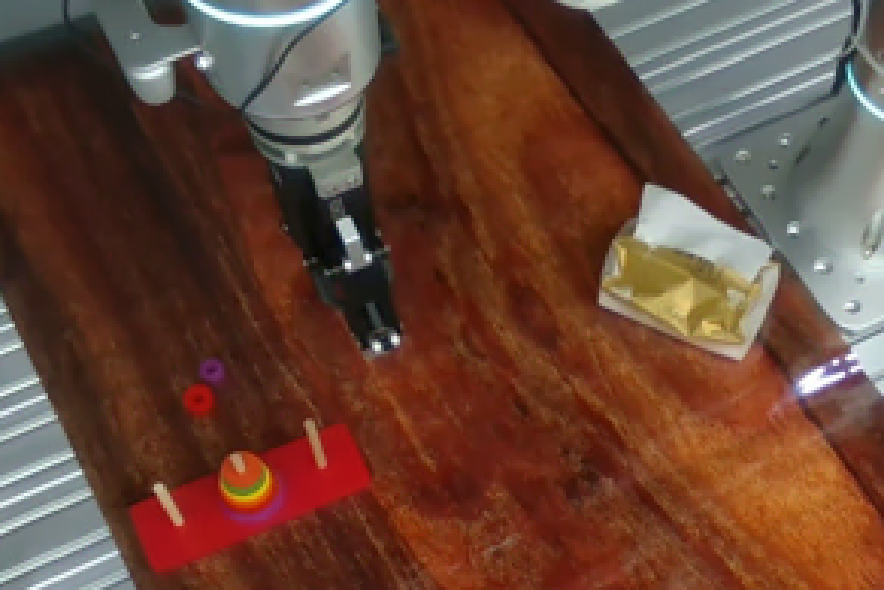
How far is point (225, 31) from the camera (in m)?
0.701
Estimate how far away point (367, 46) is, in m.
0.743
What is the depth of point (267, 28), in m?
0.687
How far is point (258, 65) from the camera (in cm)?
71.0
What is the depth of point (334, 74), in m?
0.730
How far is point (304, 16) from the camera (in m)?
0.696
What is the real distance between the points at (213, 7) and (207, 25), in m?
0.018
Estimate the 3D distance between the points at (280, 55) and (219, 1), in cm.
4.2
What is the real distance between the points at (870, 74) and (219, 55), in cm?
54.6
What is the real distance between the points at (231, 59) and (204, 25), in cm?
2.1
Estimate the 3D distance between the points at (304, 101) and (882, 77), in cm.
50.5
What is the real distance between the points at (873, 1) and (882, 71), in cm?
5.2
